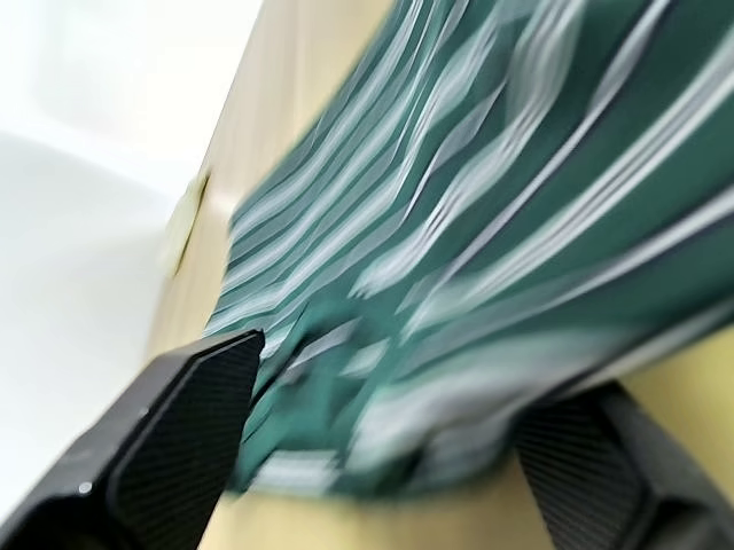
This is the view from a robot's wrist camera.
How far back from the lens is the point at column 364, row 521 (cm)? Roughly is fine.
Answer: 13 cm
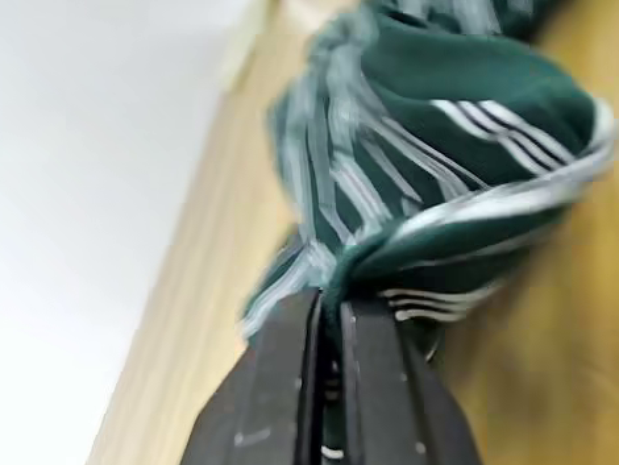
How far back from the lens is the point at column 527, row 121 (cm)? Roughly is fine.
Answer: 9 cm
